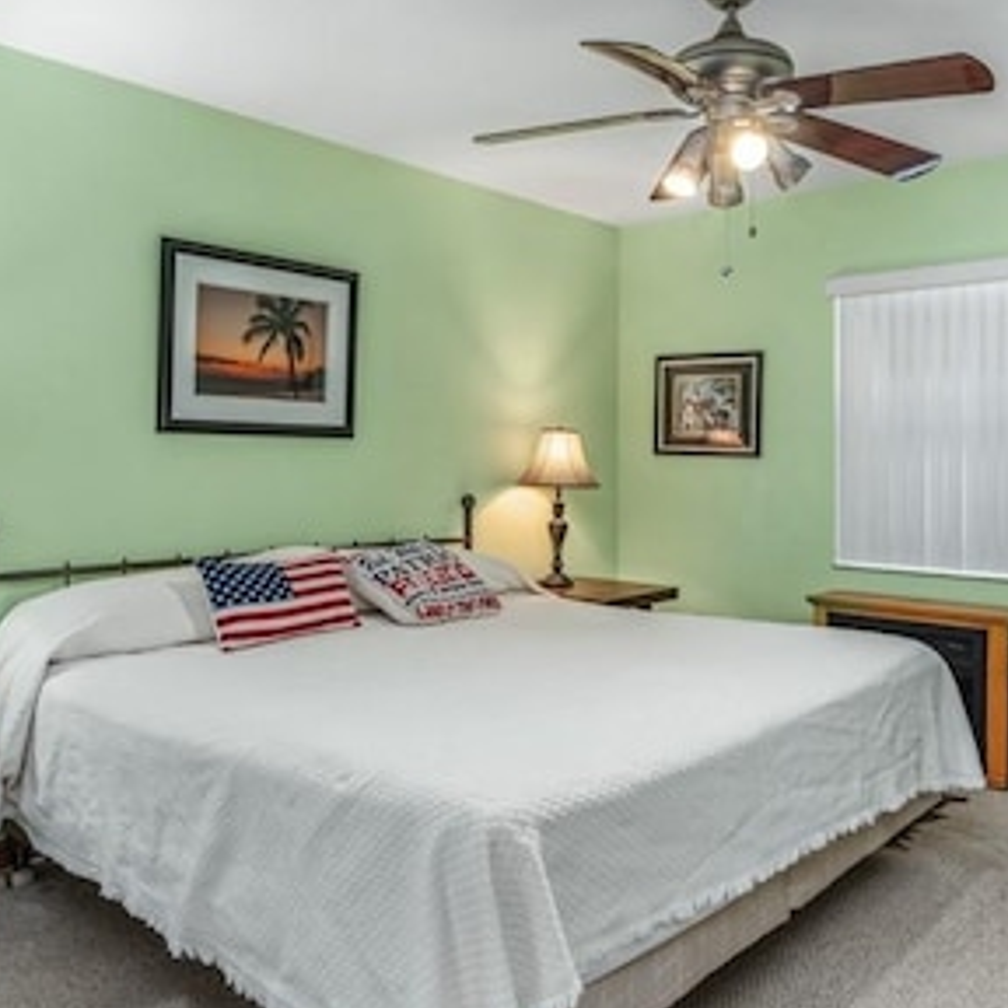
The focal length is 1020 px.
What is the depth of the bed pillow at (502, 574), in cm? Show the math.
Opposite edges: (455, 551), (536, 593)
True span ≈ 38.0 cm
Apparent span = sqrt((536 - 455)^2 + (593 - 551)^2) = 91 px
Distance from the camera = focal length * true span / apparent span = 1020 * 38.0 / 91 = 425.9 cm
